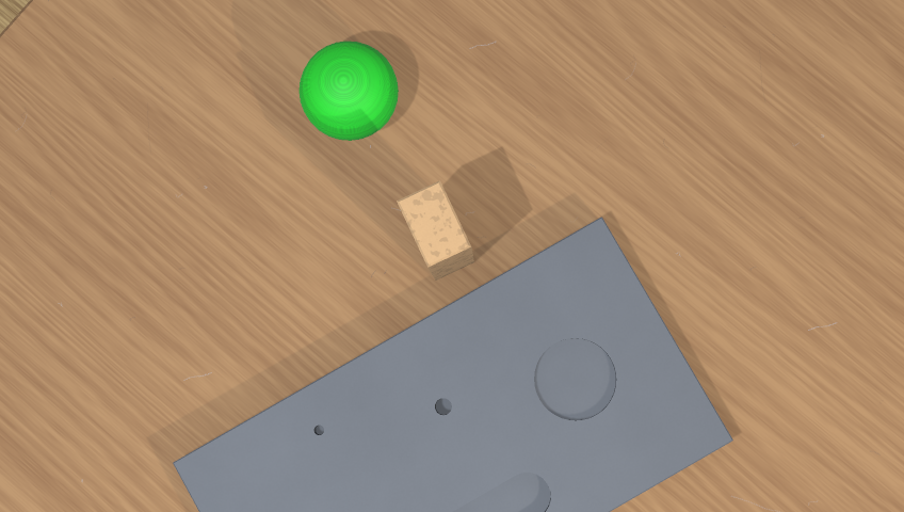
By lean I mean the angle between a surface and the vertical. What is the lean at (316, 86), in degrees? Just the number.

55

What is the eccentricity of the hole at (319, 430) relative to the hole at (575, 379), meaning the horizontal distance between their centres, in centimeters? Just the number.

10.6

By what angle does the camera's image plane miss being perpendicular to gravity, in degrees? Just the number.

6

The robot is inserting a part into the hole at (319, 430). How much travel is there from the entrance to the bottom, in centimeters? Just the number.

0.6

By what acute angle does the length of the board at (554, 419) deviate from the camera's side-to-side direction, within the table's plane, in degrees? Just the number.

30

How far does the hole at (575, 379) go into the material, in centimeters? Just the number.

0.3

